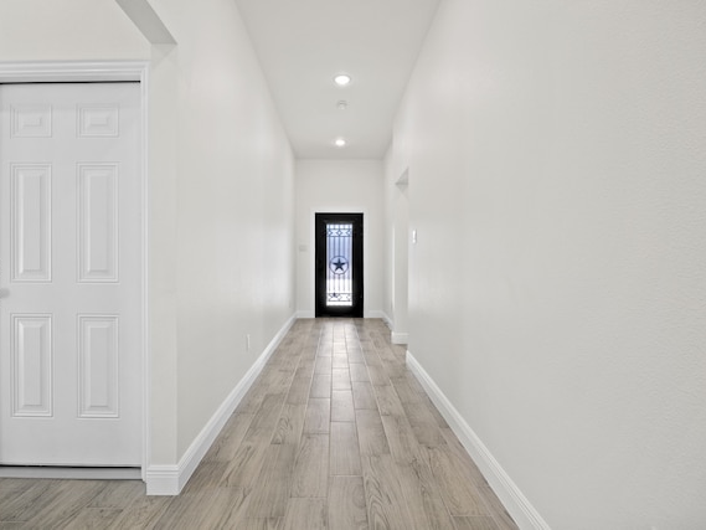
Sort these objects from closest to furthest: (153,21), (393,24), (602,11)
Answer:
(602,11) < (153,21) < (393,24)

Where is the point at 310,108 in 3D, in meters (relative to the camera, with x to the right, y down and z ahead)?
(-0.51, -1.88, 5.34)

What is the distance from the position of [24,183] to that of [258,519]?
1.93 metres

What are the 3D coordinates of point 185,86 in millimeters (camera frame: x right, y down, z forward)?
(-791, -843, 2075)

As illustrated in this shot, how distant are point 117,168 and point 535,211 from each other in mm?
1916

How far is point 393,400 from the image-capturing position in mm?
3352

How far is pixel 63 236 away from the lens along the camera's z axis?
2.16m

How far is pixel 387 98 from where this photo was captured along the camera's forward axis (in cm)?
503

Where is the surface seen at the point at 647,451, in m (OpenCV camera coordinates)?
(0.67, 0.43, 1.04)

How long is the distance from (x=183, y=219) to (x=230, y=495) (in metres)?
1.27

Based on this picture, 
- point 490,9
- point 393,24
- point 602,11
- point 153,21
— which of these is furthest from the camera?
point 393,24

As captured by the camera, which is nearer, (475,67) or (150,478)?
(150,478)

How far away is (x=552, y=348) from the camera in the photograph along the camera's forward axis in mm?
1484

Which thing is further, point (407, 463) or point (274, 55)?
point (274, 55)

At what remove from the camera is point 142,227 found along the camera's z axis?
2.05m

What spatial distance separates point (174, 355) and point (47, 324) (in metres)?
0.75

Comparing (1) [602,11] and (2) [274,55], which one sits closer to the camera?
(1) [602,11]

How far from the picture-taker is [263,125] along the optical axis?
4.41 meters

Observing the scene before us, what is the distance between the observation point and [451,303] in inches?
111

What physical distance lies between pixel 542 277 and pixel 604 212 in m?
0.41

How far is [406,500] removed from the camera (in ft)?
6.34

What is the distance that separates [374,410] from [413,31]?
9.62 ft

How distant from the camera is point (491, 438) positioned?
81.5 inches
